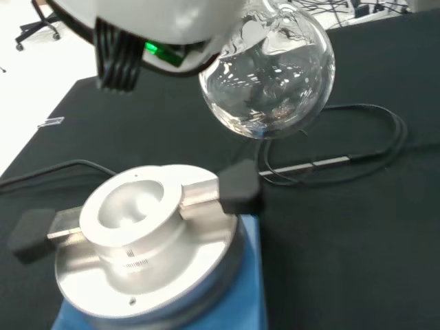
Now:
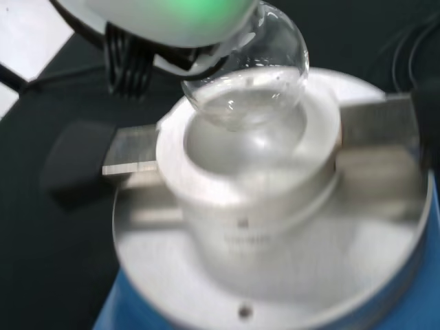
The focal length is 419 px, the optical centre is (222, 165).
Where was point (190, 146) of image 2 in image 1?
[101, 215]
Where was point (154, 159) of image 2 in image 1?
[79, 225]
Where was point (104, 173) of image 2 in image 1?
[49, 237]
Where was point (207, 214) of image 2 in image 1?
[110, 251]
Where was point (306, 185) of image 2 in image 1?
[163, 227]
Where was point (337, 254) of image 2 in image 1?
[184, 264]
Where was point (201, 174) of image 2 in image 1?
[105, 229]
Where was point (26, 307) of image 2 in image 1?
out of view
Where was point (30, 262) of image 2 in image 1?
out of view
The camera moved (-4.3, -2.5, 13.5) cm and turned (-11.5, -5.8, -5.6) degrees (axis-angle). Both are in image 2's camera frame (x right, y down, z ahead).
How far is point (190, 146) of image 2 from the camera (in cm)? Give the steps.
Same point in image 1: (101, 215)
Lens distortion: small
Without the rotation = (101, 215) rotated by (11.5, 5.8, 5.6) degrees = (146, 121)
Shift in x = 146 - 190 = -44 px
Pixels from centre = 146 - 222 = -76 px
Depth = (focal length * move right - pixels from centre * move ahead) / shift = (419 * (-4.3) - (-76) * 13.5) / (-44) = (-1801.7 - (-1026)) / (-44) = -775.7 / (-44) = 17.6 cm
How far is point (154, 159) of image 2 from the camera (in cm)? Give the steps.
Same point in image 1: (79, 225)
Lens distortion: small
Without the rotation = (79, 225) rotated by (11.5, 5.8, 5.6) degrees = (125, 128)
Shift in y = 128 - 159 = -31 px
Pixels from centre = 128 - 165 = -37 px
Depth = (focal length * move down - pixels from centre * move ahead) / shift = (419 * (-2.5) - (-37) * 13.5) / (-31) = (-1047.5 - (-499.5)) / (-31) = -548 / (-31) = 17.7 cm
